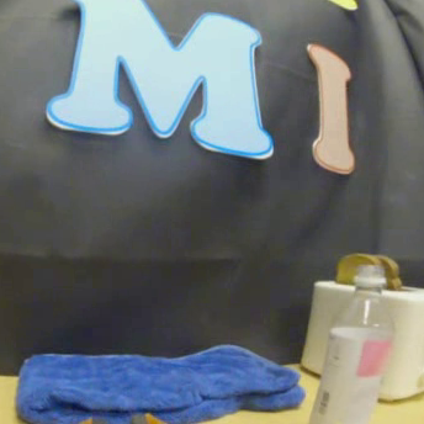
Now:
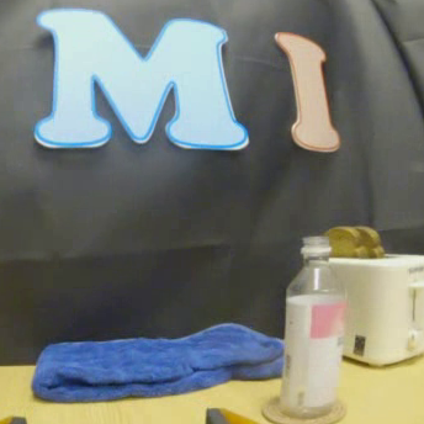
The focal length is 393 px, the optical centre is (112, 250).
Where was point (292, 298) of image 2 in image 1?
[336, 330]
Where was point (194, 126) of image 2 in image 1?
[219, 127]
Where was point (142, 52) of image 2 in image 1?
[174, 40]
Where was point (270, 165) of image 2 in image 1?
[289, 180]
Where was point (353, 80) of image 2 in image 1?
[373, 104]
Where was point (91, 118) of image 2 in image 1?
[112, 103]
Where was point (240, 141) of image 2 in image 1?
[265, 150]
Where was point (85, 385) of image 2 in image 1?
[82, 410]
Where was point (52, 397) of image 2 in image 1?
[41, 422]
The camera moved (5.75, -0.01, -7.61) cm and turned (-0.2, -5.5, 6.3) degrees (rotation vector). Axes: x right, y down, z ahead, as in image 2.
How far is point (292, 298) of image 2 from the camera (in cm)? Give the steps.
In image 1: (336, 330)
Lens distortion: too large to triangulate
Depth ≈ 35.3 cm
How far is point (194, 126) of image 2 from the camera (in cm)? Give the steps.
In image 1: (219, 127)
Lens distortion: too large to triangulate
Depth ≈ 64.5 cm
